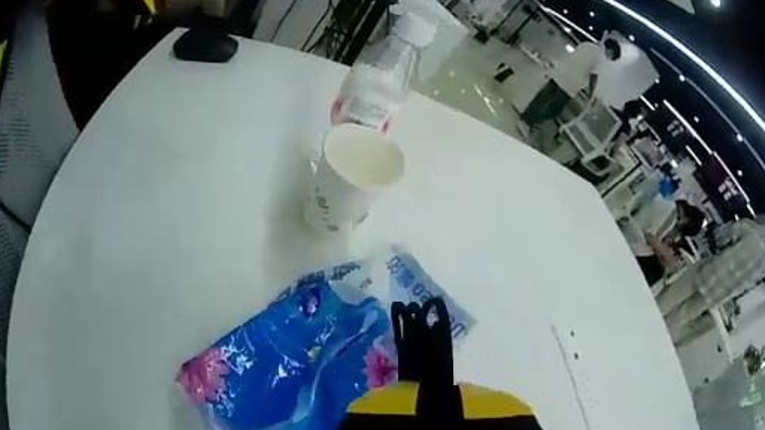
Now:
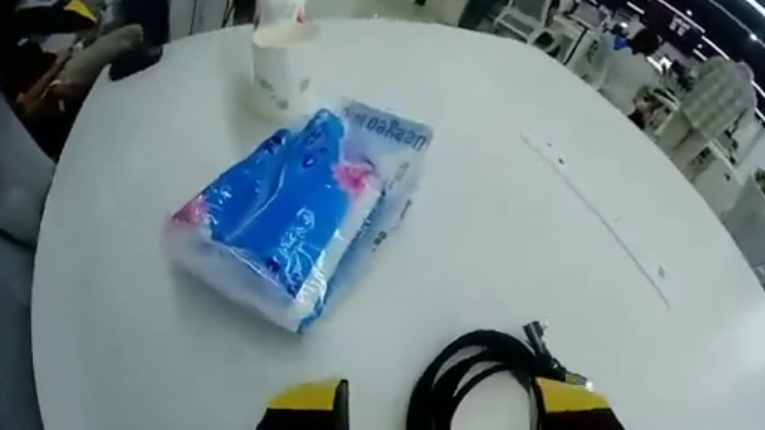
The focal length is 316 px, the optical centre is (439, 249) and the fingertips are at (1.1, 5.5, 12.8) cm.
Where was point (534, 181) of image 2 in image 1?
[545, 381]
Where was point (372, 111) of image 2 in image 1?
[421, 272]
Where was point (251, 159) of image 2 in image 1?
[282, 309]
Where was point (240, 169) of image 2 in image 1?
[268, 322]
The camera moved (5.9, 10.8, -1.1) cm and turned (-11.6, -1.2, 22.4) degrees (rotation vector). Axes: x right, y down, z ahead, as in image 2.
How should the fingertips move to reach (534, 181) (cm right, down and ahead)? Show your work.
Match in image 1: (545, 381)
Lens distortion: too large to triangulate
Depth ~ 33.5 cm
Right of the camera ~ 10.6 cm
Down from the camera ~ -7.6 cm
Offset = (right, down, depth) - fingertips = (10.6, -7.6, 33.5) - (1.1, 5.5, 12.8) = (9.5, -13.1, 20.7) cm
Between the fingers? no
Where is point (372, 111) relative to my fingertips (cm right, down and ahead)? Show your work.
Match in image 1: (421, 272)
Lens distortion: too large to triangulate
Depth ~ 27.4 cm
Right of the camera ~ -6.4 cm
Down from the camera ~ -13.1 cm
Offset = (right, down, depth) - fingertips = (-6.4, -13.1, 27.4) - (1.1, 5.5, 12.8) = (-7.5, -18.6, 14.6) cm
Between the fingers? no
